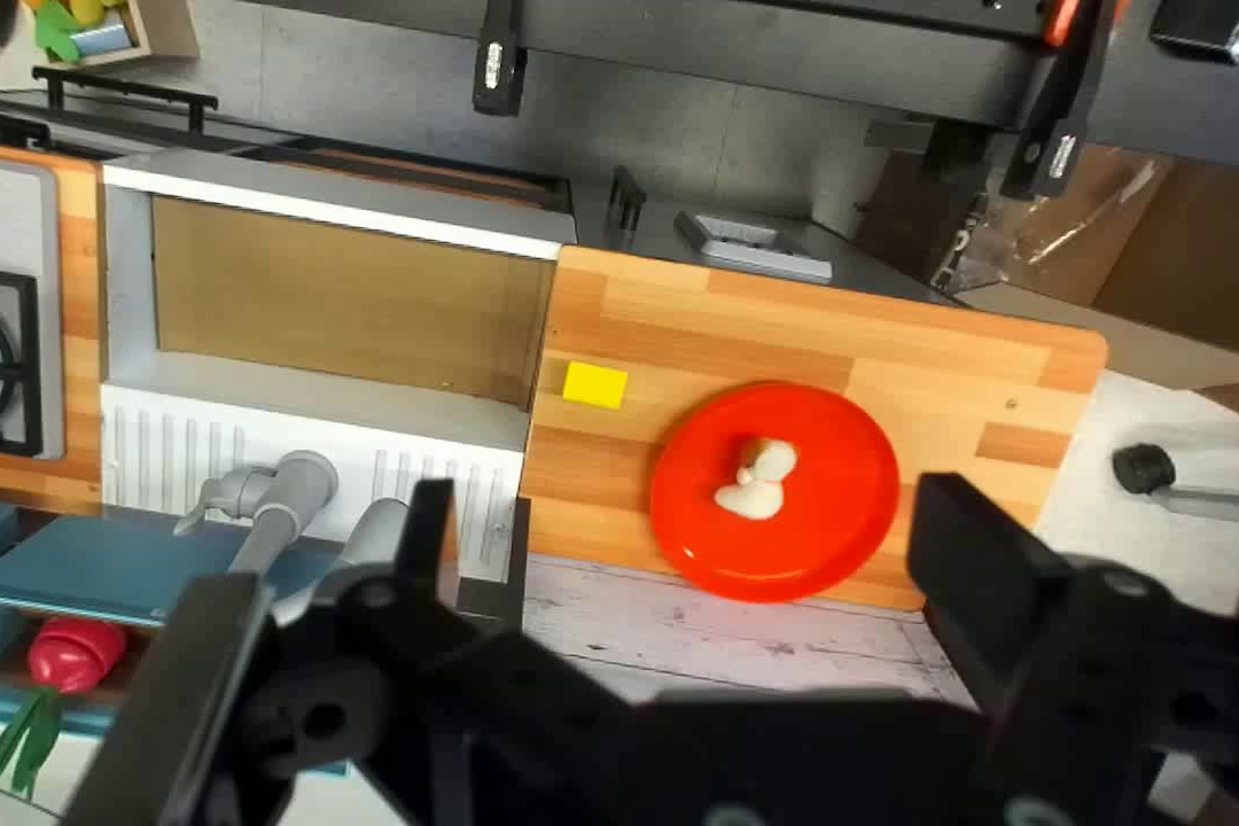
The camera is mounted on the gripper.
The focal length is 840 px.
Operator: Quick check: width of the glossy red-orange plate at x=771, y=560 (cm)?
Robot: Around 19cm
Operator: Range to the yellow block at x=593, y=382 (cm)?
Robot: Around 62cm
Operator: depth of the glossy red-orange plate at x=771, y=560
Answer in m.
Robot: Around 0.67m
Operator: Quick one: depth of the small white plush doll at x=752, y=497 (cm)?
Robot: Around 64cm
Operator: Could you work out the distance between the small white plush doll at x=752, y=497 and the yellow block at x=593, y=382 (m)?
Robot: Around 0.15m
